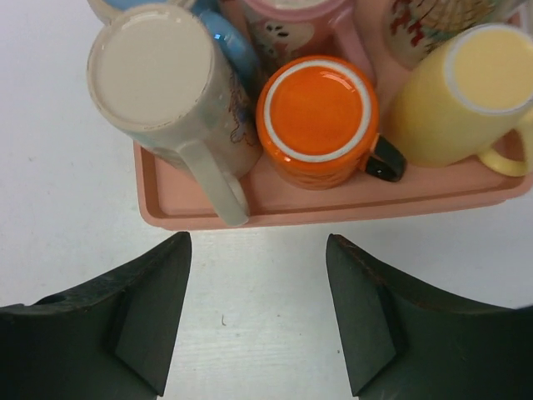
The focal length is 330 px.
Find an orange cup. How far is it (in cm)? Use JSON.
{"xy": [317, 117], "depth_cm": 21.7}
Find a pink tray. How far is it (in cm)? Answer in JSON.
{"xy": [172, 203], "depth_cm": 31.2}
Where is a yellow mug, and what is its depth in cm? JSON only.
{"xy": [467, 95], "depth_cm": 18.6}
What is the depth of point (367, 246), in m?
0.304
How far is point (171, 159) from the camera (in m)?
0.216
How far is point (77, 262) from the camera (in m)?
0.337
